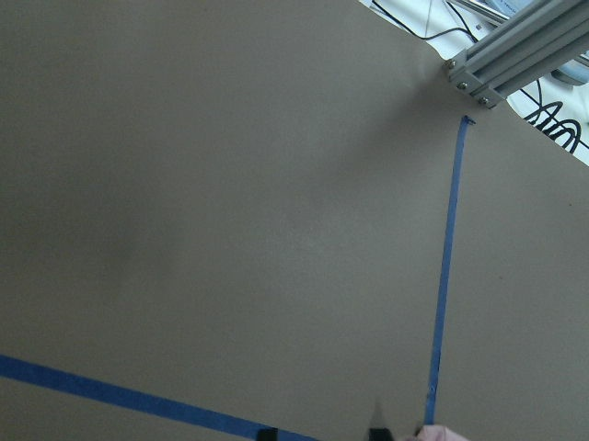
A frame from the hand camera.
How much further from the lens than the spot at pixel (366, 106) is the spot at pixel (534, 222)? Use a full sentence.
Behind the spot at pixel (366, 106), at a greater camera distance, sits the spot at pixel (534, 222), by 2.9 inches.
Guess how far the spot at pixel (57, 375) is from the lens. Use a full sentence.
Relative to the camera, the spot at pixel (57, 375) sits at a depth of 9.1 inches.
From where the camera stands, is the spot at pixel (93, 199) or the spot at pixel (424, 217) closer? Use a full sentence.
Comparing how far the spot at pixel (93, 199) and the spot at pixel (424, 217) are from the camera, the nearer is the spot at pixel (93, 199).
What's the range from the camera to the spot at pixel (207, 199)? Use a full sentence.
Seen from the camera, the spot at pixel (207, 199) lies at a depth of 11.7 inches.
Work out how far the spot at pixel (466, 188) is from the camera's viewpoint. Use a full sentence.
The distance from the camera to the spot at pixel (466, 188) is 16.9 inches.
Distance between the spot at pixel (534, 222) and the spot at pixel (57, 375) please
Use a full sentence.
As the crow flies, the spot at pixel (534, 222) to the spot at pixel (57, 375) is 18.3 inches.
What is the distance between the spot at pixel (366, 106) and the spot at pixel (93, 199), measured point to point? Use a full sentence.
The 3D distance between the spot at pixel (366, 106) and the spot at pixel (93, 199) comes to 9.8 inches.
